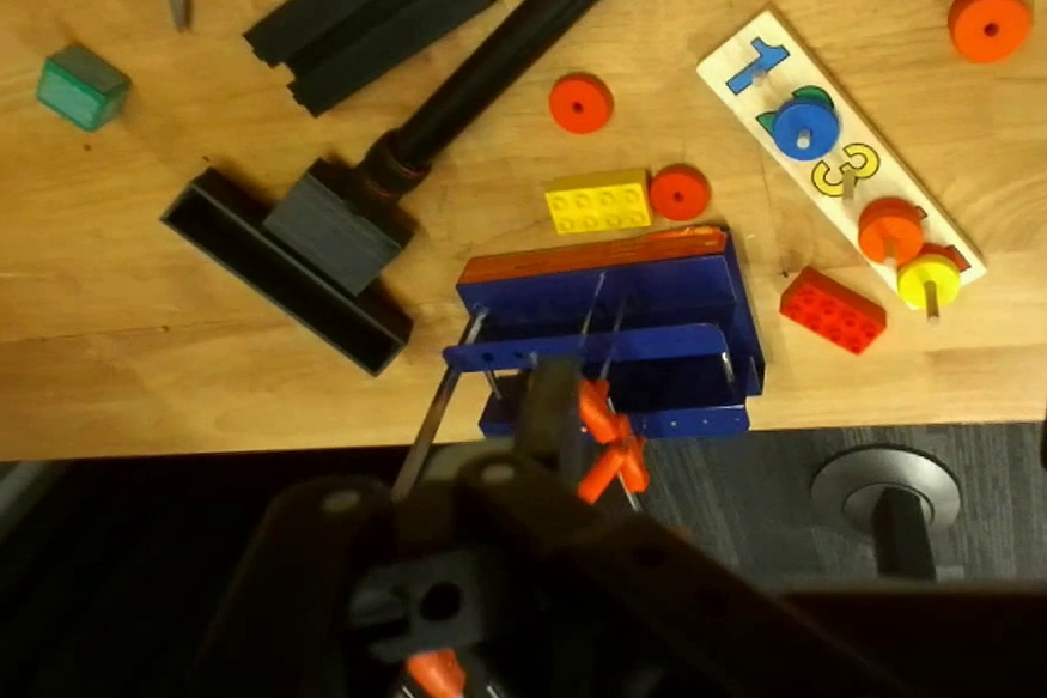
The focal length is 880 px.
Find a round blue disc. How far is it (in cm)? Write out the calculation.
Location: (804, 120)
Opposite edges: (771, 129), (839, 129)
Size in pixels = 839 - 771 = 68 px
Real size ≈ 3.8 cm
Depth = focal length × real size / size in pixels = 880 × 3.8 / 68 = 49.2 cm
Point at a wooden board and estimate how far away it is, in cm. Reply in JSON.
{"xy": [886, 181], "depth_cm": 52.0}
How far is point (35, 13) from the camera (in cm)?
57.6
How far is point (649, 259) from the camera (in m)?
0.563
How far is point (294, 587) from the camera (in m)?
0.092
